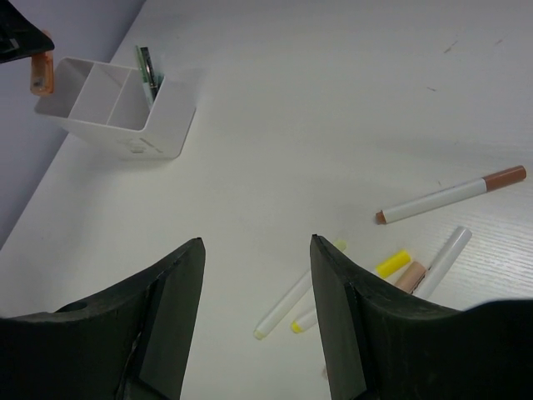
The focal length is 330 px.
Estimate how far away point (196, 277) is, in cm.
13.0
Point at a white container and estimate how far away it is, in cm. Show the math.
Position in the image: (97, 102)
Opposite edges: (103, 147), (128, 67)
Span in the image = sqrt((128 - 103)^2 + (147 - 67)^2) = 84 px
Actual span: about 12.0 cm
Depth = focal length * actual span / span in the image = 330 * 12.0 / 84 = 47.1 cm
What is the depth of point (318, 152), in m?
0.367
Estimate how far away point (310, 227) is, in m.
0.335
